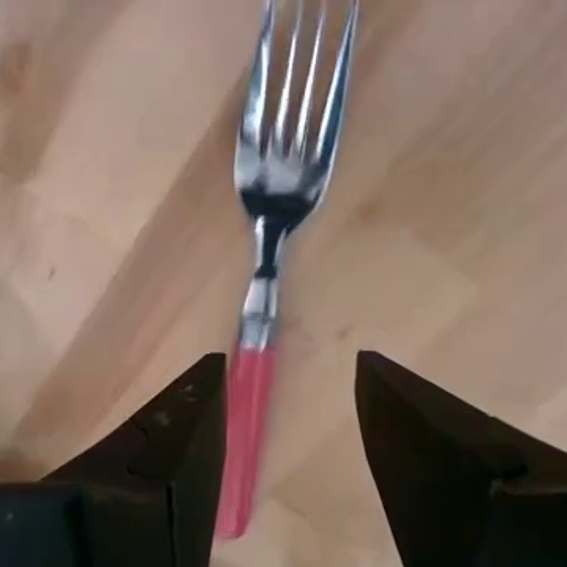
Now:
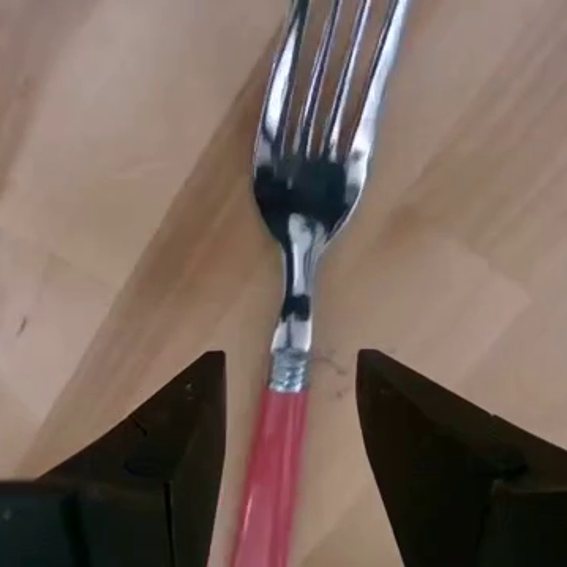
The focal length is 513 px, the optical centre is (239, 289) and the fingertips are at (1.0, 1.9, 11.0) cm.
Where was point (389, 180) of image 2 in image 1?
[352, 178]
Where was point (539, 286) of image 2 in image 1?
[490, 282]
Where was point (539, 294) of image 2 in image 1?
[490, 288]
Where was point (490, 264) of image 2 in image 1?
[444, 259]
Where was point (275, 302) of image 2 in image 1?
[248, 273]
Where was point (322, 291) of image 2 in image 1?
[290, 267]
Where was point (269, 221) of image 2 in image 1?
[248, 207]
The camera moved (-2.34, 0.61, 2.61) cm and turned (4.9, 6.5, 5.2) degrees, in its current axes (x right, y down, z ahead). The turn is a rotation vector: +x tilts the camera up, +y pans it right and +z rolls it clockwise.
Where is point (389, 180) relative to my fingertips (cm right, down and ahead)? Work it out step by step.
In image 1: (352, 178)
Lens distortion: small
With the camera's turn undone = (352, 178) rotated by (-4.9, -6.5, -5.2) degrees = (283, 218)
Parallax in x = 283 − 389 = -106 px
Pixels from centre = 283 − 239 = 44 px
Depth = (focal length × move right − pixels from centre × move ahead) ÷ parallax = (513 × (-2.34) − 44 × 2.61) ÷ (-106) = (-1200.42 − 114.84) ÷ (-106) = -1315.26 ÷ (-106) = 12.4 cm
Right of the camera = (x − centre x) × depth ÷ focal length = (389 − 239) × 12.4 ÷ 513 = 3.6 cm
Down from the camera = (y − centre y) × depth ÷ focal length = (180 − 289) × 12.4 ÷ 513 = -2.6 cm
From the fingertips = (right, down, depth) − fingertips = (3.6, -2.6, 12.4) − (1.0, 1.9, 11.0) = (2.6, -4.5, 1.4) cm
Between the fingers? no
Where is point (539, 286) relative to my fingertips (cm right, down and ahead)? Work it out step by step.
In image 1: (490, 282)
Lens distortion: small
With the camera's turn undone = (490, 282) rotated by (-4.9, -6.5, -5.2) degrees = (422, 306)
Parallax in x = 422 − 539 = -117 px
Pixels from centre = 422 − 239 = 183 px
Depth = (focal length × move right − pixels from centre × move ahead) ÷ parallax = (513 × (-2.34) − 183 × 2.61) ÷ (-117) = (-1200.42 − 477.63) ÷ (-117) = -1678.05 ÷ (-117) = 14.3 cm
Right of the camera = (x − centre x) × depth ÷ focal length = (539 − 239) × 14.3 ÷ 513 = 8.4 cm
Down from the camera = (y − centre y) × depth ÷ focal length = (286 − 289) × 14.3 ÷ 513 = -0.1 cm
From the fingertips = (right, down, depth) − fingertips = (8.4, -0.1, 14.3) − (1.0, 1.9, 11.0) = (7.4, -2.0, 3.3) cm
Between the fingers? no
